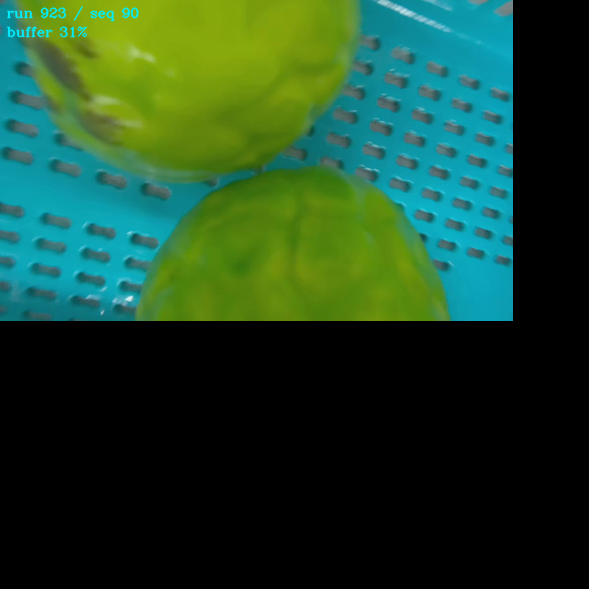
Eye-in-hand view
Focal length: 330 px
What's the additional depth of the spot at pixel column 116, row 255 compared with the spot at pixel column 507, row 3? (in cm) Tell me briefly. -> Around 2.8 centimetres deeper.
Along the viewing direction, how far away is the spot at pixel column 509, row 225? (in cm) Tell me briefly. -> 12.9 centimetres from the camera.
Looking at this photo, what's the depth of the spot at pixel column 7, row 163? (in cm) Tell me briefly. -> Roughly 12.1 centimetres.
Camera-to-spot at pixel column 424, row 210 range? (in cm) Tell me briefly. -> It's about 12.7 centimetres away.
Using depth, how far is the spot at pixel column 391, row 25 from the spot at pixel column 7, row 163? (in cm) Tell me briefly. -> roughly 13.7 centimetres
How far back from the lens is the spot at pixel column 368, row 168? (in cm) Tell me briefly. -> It's roughly 12.5 centimetres from the lens.
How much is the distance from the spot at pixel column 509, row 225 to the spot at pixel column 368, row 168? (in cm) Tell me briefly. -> 6.9 centimetres or so.
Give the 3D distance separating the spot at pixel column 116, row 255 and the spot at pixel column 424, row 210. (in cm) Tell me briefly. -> 12.0 centimetres
